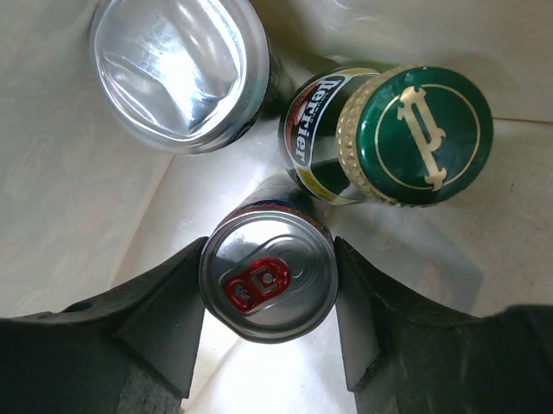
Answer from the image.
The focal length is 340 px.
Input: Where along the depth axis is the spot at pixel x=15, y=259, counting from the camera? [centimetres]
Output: About 14.2 cm.
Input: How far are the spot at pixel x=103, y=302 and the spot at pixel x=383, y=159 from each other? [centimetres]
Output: About 7.2 cm.
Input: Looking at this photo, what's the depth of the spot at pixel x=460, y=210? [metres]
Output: About 0.112 m.
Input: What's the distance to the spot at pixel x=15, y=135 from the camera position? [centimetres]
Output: About 10.8 cm.
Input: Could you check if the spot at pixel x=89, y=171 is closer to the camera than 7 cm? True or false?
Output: False.
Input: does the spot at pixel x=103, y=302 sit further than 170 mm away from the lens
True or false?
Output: False.
